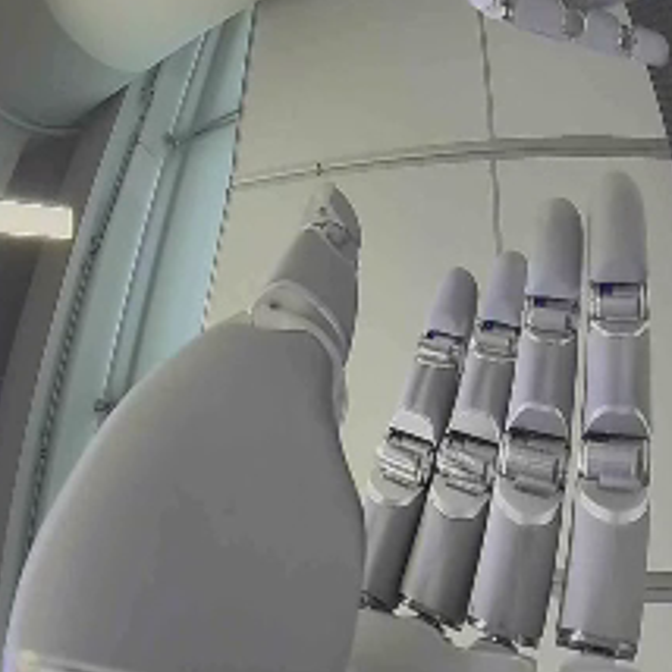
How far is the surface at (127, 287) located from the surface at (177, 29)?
Roughly 1078 millimeters.
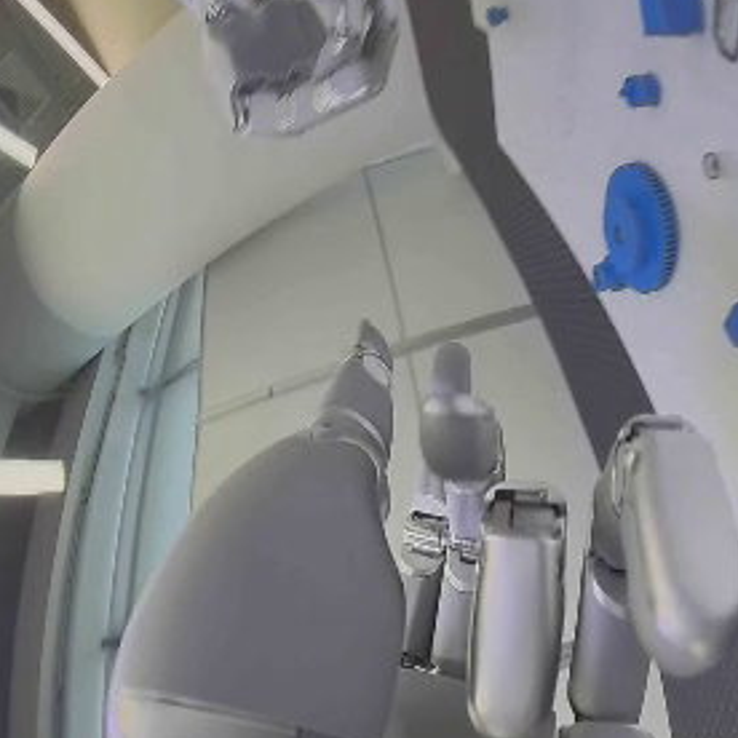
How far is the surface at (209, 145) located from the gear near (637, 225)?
Roughly 1448 millimeters.
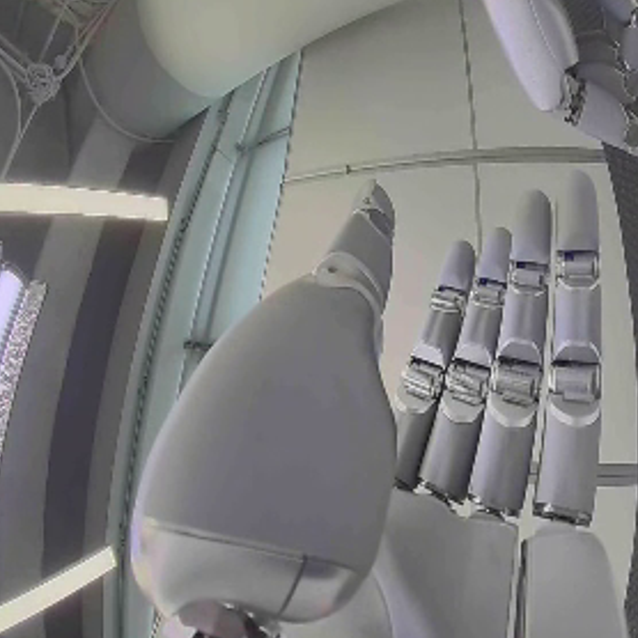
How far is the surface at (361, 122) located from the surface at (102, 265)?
Roughly 1683 millimeters.
